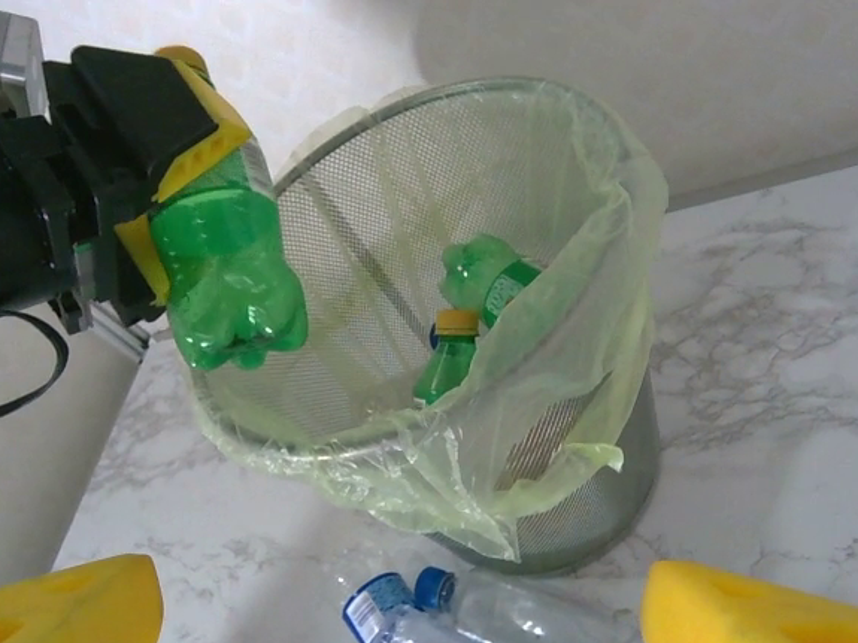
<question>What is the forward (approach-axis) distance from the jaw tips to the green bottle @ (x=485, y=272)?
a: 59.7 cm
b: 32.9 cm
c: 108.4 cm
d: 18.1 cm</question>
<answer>b</answer>
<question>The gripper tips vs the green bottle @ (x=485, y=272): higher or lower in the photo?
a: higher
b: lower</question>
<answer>b</answer>
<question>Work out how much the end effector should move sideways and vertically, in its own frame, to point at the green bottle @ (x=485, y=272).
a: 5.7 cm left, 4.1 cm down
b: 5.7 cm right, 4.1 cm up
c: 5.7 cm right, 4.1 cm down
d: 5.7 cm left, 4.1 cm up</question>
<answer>c</answer>
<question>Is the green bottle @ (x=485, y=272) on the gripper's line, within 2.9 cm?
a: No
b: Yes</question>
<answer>a</answer>
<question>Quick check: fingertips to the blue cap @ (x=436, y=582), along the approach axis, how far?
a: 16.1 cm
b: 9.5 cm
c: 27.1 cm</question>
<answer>c</answer>
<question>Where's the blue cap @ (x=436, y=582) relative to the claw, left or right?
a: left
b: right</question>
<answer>b</answer>
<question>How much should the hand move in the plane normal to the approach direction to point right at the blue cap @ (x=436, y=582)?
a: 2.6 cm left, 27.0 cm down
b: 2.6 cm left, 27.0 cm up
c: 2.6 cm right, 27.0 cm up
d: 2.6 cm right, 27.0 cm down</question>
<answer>d</answer>
